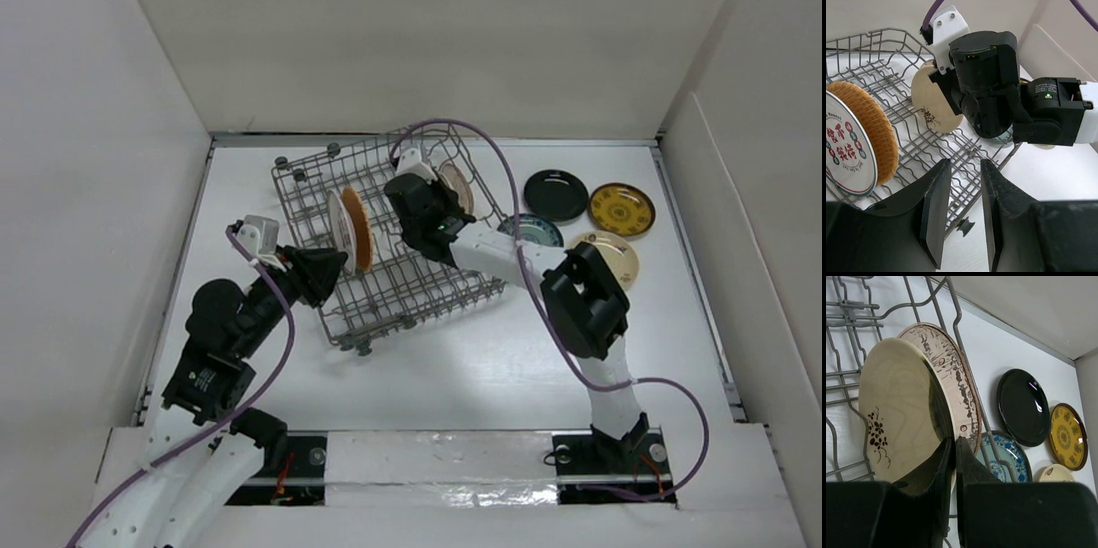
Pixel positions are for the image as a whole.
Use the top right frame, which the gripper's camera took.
Q: Is the orange plate seen at (x=872, y=125) less than 10 inches away from the gripper tips or not? Return a boolean.
A: True
Q: how far in front of the tool tip is the white printed plate seen at (x=834, y=144), along the approach
A: 5.4 inches.
Q: Is the white printed plate seen at (x=834, y=144) to the gripper's left or to its right?
A: Left.
